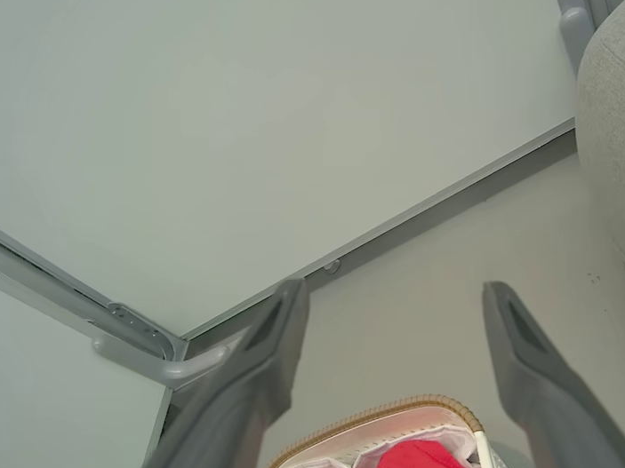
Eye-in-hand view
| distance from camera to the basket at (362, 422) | 46.8 centimeters |
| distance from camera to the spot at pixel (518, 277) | 61.9 centimeters |
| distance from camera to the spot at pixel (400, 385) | 64.2 centimeters |
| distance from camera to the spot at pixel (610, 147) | 31.7 centimeters |
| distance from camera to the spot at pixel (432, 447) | 44.1 centimeters |
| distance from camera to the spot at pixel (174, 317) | 98.2 centimeters |
